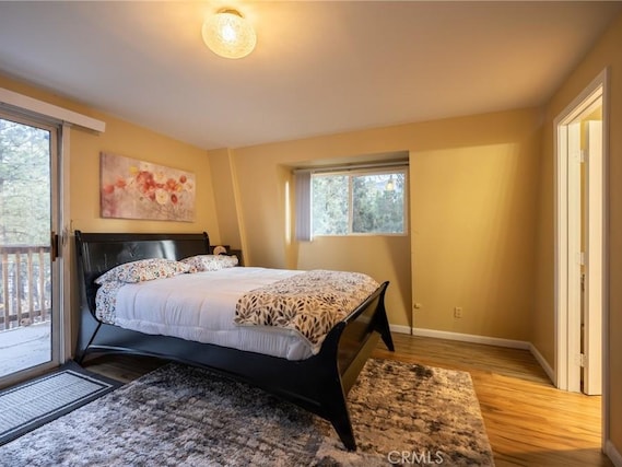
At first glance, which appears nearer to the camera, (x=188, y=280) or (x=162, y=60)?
(x=162, y=60)

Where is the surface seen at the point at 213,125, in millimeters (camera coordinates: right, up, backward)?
(-1122, 1238, -3339)

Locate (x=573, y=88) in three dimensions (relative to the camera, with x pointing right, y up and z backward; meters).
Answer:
(1.97, 1.09, -2.33)

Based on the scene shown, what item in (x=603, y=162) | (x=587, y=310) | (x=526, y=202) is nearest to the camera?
(x=603, y=162)

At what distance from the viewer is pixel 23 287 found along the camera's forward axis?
2467 millimetres

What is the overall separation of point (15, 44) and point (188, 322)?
2210mm

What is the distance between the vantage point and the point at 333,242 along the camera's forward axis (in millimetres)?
4357

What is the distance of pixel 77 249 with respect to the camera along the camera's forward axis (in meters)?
2.72

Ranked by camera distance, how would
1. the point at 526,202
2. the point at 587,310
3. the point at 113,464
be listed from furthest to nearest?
the point at 526,202, the point at 587,310, the point at 113,464

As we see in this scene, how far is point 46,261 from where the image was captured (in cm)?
260

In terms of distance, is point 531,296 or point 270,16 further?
point 531,296

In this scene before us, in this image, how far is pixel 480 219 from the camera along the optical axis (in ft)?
11.1

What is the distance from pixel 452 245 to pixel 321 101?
2170 mm

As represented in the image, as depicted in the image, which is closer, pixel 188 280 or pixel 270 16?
pixel 270 16

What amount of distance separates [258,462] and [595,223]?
2872mm

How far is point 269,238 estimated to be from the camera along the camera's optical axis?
174 inches

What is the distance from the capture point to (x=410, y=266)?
3.94 meters

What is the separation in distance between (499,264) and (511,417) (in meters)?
1.70

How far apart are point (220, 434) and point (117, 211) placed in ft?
8.15

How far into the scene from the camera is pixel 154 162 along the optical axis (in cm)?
353

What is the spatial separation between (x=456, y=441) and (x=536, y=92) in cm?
287

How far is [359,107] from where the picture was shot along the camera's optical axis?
297 cm

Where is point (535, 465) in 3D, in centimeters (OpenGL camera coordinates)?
(122, -127, -168)
